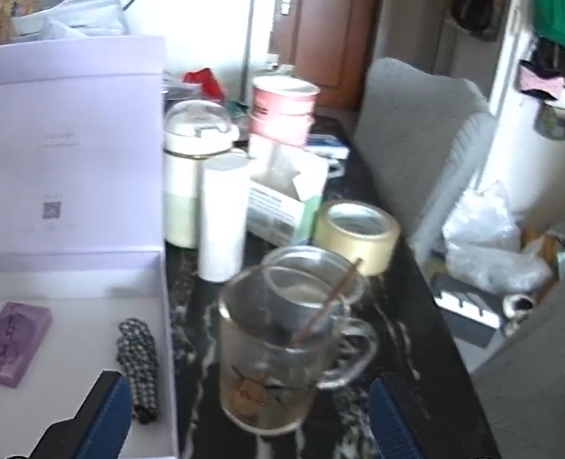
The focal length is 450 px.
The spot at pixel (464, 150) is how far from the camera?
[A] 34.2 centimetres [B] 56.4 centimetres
B
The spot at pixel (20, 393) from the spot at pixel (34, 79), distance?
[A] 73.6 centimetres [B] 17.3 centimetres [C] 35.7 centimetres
C
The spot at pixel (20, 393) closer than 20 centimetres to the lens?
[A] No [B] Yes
A
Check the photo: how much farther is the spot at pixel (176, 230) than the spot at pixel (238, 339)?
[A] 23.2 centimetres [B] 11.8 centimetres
A
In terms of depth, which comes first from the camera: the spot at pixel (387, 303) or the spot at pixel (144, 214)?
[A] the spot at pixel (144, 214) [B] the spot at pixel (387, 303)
A
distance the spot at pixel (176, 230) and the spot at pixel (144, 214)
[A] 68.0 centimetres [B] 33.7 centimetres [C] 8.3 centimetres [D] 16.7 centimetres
C
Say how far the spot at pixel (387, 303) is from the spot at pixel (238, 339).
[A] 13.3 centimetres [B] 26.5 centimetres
B
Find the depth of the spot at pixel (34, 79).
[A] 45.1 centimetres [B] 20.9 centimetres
A
